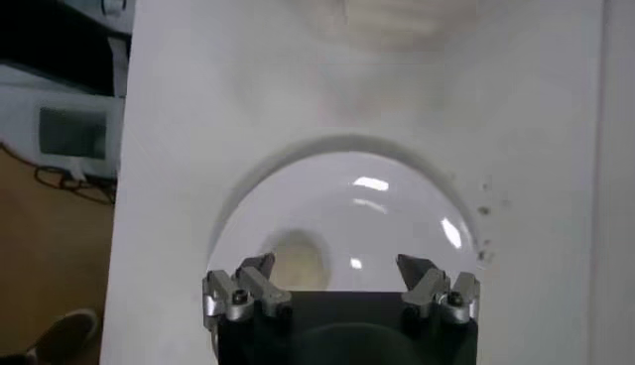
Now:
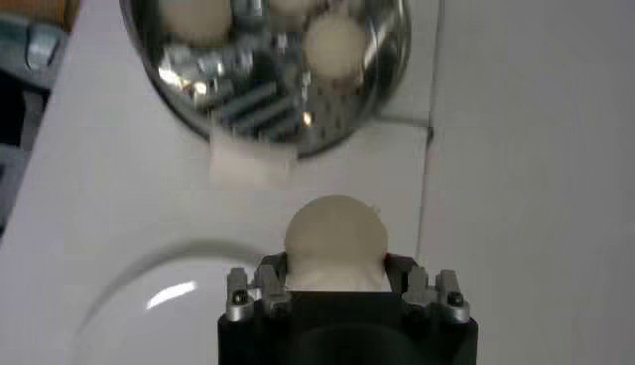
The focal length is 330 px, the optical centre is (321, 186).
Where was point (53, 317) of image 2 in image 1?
[191, 255]
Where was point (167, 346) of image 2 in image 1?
[309, 285]
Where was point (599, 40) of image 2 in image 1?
out of view
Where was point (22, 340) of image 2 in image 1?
[167, 277]
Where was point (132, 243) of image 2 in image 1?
[258, 172]
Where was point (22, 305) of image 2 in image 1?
[161, 242]
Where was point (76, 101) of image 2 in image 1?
[179, 14]
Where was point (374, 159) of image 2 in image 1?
[531, 51]
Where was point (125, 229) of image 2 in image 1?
[249, 157]
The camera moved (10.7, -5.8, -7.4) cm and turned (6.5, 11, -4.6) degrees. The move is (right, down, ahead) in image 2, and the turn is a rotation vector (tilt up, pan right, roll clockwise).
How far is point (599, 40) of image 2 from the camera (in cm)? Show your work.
Match in image 1: out of view, so can't triangulate
Depth ≈ 73.9 cm
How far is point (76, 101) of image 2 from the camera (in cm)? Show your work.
Match in image 1: (179, 14)
Lens distortion: small
Without the rotation = (179, 14) rotated by (-6.5, -11, 4.6) degrees = (121, 31)
Shift in y = 31 − 101 = -70 px
Pixels from centre = 31 − 186 = -155 px
Depth = (focal length × move down − pixels from centre × move ahead) ÷ shift = (330 × (-5.8) − (-155) × (-7.4)) ÷ (-70) = (-1914 − 1147) ÷ (-70) = -3061 ÷ (-70) = 43.7 cm
